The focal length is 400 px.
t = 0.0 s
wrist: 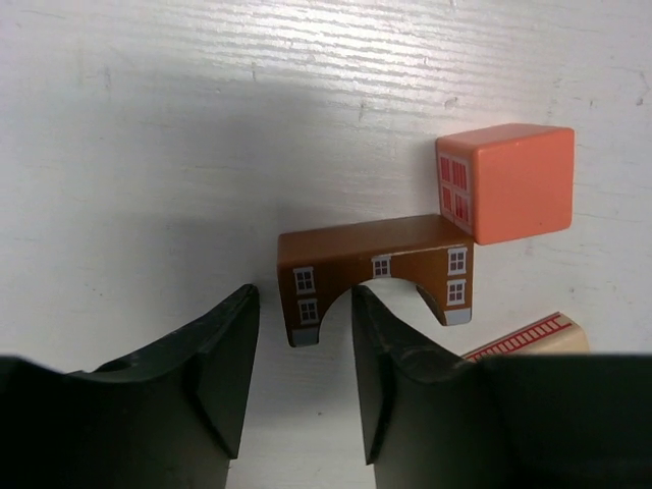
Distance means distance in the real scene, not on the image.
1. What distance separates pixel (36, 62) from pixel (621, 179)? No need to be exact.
0.20 meters
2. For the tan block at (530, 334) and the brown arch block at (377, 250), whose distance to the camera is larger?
The tan block
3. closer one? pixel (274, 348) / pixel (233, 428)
Pixel (233, 428)
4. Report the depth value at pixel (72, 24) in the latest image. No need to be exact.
0.12 meters
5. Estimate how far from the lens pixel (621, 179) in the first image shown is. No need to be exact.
0.15 meters
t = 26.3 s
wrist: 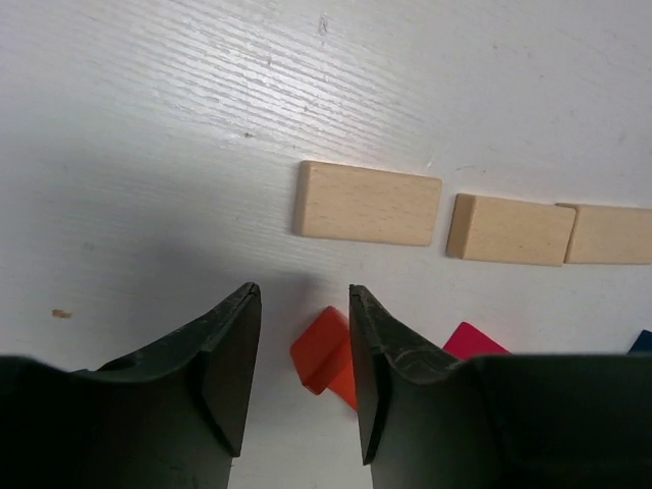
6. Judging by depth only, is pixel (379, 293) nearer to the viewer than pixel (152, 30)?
No
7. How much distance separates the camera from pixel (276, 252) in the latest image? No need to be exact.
0.17 meters
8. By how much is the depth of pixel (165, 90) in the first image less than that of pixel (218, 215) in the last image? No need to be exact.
0.04 meters
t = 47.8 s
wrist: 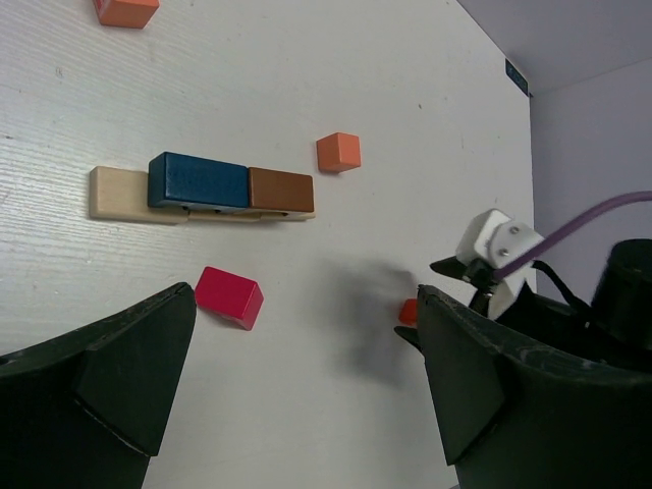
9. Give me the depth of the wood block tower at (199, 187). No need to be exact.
0.25 meters
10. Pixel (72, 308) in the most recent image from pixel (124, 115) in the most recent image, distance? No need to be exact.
0.13 meters
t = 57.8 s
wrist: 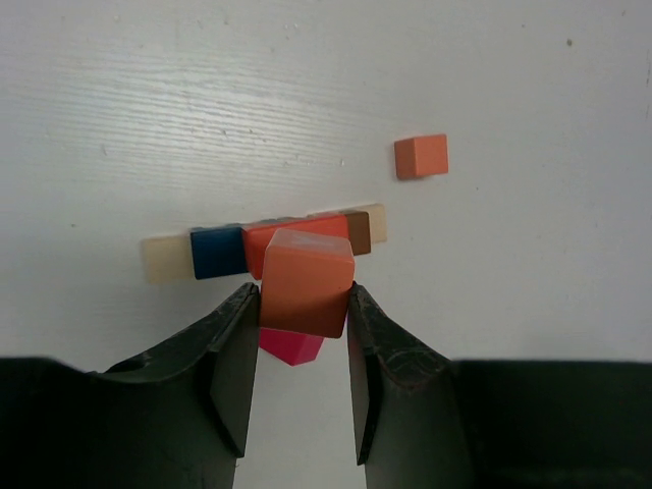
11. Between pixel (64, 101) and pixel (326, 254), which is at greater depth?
Pixel (64, 101)
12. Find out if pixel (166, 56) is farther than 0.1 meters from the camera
Yes
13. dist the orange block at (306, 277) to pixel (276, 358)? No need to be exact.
0.20 meters
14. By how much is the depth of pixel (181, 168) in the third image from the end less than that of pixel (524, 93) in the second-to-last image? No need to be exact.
0.63 meters
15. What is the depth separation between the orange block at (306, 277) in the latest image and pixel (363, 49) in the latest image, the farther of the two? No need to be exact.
0.17 meters
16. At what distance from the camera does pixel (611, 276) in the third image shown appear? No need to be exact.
0.26 meters
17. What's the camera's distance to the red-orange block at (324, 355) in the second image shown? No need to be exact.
0.16 meters
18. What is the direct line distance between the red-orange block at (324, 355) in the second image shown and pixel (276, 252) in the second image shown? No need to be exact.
0.05 meters
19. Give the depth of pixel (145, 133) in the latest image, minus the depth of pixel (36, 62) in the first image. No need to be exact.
0.15 meters
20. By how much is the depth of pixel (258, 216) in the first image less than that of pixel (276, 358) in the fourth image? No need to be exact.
0.18 meters
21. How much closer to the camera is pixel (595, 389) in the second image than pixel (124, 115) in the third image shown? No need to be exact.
0.24 meters
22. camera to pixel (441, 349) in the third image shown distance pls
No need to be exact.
0.12 meters
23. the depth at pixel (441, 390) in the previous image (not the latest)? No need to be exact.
0.12 meters
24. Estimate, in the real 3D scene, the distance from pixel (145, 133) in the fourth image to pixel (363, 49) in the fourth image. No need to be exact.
0.17 meters
